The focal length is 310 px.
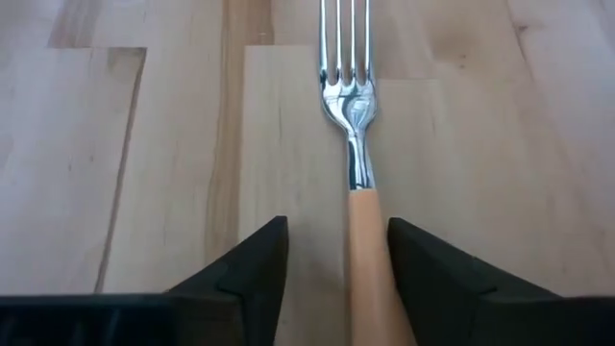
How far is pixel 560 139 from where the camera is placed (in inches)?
5.11

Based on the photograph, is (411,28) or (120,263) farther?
(411,28)

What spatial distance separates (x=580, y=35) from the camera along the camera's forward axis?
15.2 cm

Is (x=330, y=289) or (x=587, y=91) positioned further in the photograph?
(x=587, y=91)

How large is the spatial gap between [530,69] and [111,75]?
7.38 inches

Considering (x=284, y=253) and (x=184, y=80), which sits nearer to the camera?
(x=284, y=253)

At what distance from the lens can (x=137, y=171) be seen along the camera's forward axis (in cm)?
11.6

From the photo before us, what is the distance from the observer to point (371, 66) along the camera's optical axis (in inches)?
5.44

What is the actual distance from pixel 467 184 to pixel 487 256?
1.08 inches

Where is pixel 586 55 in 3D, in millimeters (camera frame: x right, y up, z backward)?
(132, 58, -148)

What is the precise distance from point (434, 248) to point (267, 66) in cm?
10.1

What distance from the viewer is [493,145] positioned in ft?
0.418

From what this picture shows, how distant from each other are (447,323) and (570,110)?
4.87 inches

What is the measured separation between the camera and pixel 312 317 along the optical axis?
0.101 metres

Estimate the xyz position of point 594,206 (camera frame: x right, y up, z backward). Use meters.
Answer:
(0.110, -0.012, -0.119)

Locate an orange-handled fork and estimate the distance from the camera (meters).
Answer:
[370,259], 0.105 meters

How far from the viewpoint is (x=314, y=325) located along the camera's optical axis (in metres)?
0.100

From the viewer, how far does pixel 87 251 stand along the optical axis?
0.344 ft
